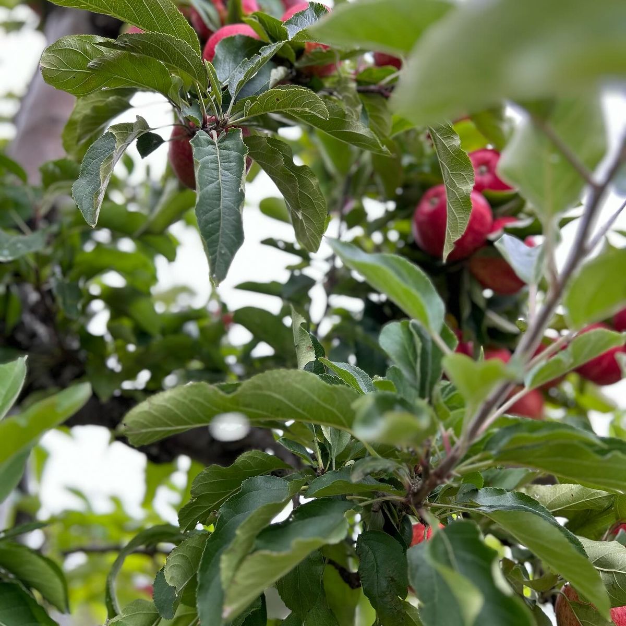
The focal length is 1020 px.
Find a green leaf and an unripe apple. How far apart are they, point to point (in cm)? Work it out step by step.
Green leaf: pixel (245, 400), depth ≈ 46.3 cm
Unripe apple: pixel (437, 222), depth ≈ 77.0 cm
Difference in the image plane ≈ 16.5 cm
Depth difference = 77.0 - 46.3 = 30.7 cm
Straight-line distance = sqrt(difference in the image plane^2 + depth difference^2) = sqrt(16.5^2 + 30.7^2) = 34.9 cm
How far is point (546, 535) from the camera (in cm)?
45.8
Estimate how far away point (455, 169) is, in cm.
58.7
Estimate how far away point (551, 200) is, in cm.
41.5
